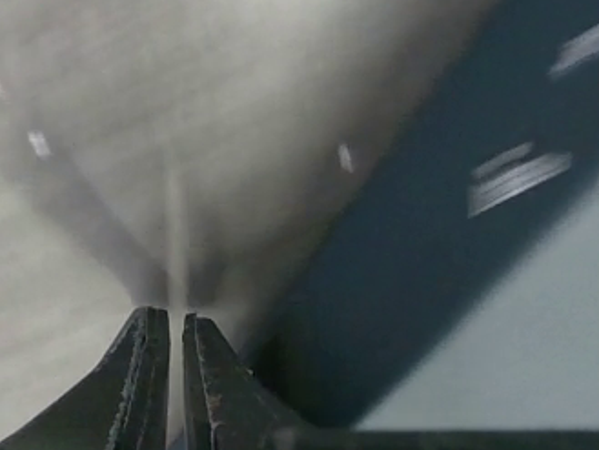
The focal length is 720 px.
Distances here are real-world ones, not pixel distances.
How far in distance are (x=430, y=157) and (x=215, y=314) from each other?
0.201ft

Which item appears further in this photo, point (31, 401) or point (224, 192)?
point (31, 401)

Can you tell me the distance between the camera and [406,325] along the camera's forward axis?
113 millimetres

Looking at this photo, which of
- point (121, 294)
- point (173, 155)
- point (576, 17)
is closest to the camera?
point (576, 17)

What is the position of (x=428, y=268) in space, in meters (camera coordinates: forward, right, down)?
(0.115, 0.020, 0.007)

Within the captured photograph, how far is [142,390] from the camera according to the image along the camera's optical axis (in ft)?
0.319

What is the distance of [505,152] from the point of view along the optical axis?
10.9 centimetres

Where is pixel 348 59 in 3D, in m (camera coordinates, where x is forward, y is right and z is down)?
(0.122, 0.008, -0.027)

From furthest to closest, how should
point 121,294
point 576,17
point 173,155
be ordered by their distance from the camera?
point 121,294 > point 173,155 > point 576,17

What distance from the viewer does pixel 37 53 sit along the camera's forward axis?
11.1 centimetres

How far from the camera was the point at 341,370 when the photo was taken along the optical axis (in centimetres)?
12.4

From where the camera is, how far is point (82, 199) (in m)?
0.132

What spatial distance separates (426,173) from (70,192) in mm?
64

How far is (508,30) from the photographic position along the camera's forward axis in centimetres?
11.4

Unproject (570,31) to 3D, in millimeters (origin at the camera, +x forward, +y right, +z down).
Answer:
(104, 36, -26)

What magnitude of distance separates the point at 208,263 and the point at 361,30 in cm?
5.7

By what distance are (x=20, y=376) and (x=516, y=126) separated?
12.2 centimetres

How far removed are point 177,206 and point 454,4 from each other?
0.060 m

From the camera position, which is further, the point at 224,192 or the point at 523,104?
the point at 224,192

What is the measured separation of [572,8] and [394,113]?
0.034 metres

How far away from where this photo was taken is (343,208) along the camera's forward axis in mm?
143

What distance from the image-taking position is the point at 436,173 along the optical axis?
121 millimetres
